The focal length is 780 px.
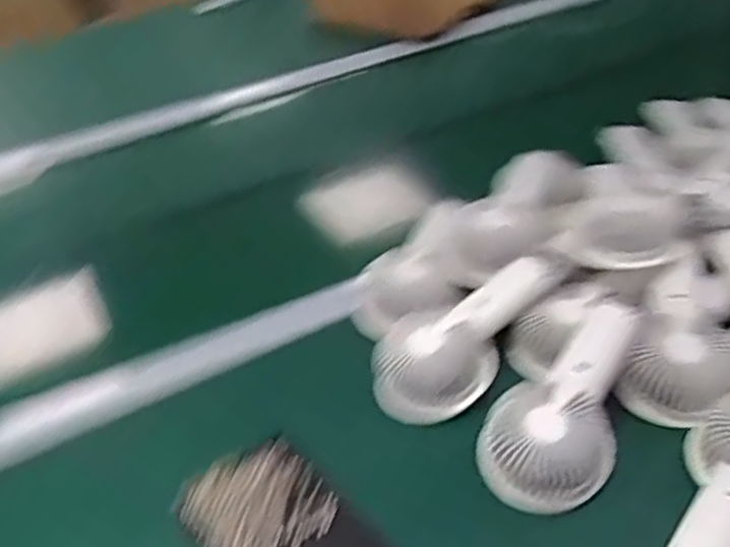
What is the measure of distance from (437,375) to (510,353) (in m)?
0.088

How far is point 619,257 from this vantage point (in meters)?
0.644

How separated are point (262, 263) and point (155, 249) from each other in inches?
8.45

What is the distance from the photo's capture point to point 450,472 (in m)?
0.795

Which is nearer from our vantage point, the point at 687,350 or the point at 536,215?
the point at 687,350

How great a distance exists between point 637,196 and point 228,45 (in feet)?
3.309

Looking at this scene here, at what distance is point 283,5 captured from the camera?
51.53 inches

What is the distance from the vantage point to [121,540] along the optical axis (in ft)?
2.051

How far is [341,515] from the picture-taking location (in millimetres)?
535

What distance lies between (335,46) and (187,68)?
0.445 m

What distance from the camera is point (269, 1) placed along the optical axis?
4.353ft

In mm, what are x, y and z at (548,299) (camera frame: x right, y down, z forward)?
(154, 22, 655)

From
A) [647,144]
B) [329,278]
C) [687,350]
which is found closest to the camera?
[687,350]

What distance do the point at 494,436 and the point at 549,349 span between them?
11.4 centimetres

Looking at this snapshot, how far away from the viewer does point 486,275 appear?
0.698m

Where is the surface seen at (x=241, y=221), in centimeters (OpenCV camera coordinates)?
(-23.6, -10.0, 148.9)

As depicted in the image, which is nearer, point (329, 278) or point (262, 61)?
point (262, 61)

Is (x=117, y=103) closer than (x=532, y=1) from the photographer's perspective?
No

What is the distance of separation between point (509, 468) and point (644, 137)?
48.1 cm

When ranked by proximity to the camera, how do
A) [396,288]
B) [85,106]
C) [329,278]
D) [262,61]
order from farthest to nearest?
1. [85,106]
2. [329,278]
3. [262,61]
4. [396,288]

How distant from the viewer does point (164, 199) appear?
1.443 metres

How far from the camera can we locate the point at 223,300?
66.81 inches

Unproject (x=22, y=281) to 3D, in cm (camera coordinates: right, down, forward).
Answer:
(-59.8, 1.3, 136.5)
